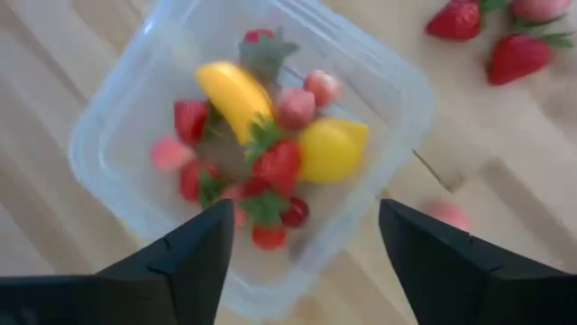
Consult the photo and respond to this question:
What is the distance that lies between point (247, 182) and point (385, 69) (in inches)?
5.28

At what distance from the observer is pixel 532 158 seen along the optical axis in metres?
0.210

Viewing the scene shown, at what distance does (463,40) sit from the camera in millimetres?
211

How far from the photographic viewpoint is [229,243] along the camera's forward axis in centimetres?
9.6

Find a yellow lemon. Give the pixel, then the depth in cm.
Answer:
(331, 151), 19.2 cm

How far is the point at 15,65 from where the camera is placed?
261mm

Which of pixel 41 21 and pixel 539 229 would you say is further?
pixel 41 21

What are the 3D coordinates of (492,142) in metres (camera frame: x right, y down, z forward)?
(0.151, -0.015, 0.214)

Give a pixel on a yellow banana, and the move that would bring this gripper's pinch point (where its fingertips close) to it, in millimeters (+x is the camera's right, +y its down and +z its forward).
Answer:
(233, 96), offset (-48, -65, 97)

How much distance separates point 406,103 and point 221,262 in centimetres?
18.8

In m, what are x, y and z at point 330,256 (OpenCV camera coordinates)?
(0.034, 0.073, 0.228)

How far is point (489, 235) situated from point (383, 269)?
0.265ft

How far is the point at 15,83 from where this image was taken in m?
0.261

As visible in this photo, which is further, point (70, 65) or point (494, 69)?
point (70, 65)

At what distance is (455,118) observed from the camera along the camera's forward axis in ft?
0.711

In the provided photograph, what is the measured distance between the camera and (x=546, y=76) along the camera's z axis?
20.9cm

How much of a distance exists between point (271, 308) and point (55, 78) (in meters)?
0.272

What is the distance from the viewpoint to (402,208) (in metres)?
0.096
